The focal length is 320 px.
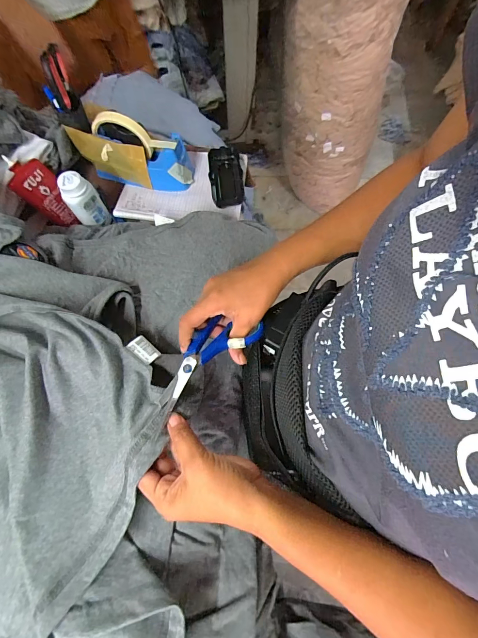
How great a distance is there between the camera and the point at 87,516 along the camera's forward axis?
0.325m

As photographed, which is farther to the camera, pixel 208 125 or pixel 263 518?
pixel 208 125

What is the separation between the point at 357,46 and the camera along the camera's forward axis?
0.968 metres

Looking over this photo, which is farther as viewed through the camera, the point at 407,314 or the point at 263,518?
the point at 263,518

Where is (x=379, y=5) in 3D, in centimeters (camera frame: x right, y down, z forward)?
(39.1, -87.0, 89.3)

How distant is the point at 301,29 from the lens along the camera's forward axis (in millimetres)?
972

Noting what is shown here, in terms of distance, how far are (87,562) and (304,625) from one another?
0.276 metres

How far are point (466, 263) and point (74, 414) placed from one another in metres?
0.374

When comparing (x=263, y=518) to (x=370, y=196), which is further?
(x=370, y=196)

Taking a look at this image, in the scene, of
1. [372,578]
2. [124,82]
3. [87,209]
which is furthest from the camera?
[124,82]

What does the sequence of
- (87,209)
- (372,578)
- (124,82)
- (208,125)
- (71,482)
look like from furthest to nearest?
(208,125), (124,82), (87,209), (71,482), (372,578)

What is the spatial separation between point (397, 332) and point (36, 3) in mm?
1050

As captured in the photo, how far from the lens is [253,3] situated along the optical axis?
1122mm

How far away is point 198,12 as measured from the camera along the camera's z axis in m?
1.414

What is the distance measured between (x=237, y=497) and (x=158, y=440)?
0.092 m

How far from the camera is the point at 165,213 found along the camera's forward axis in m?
0.530

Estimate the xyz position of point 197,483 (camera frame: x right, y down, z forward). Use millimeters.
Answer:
(-35, 138, 269)

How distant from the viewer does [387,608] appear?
0.775 ft

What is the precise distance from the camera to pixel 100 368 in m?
0.355

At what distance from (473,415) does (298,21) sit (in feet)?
4.093

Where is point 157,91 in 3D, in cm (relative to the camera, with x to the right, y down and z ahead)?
(-19.9, -55.3, 78.3)

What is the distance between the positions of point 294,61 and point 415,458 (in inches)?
50.02

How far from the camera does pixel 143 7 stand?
129.1 centimetres
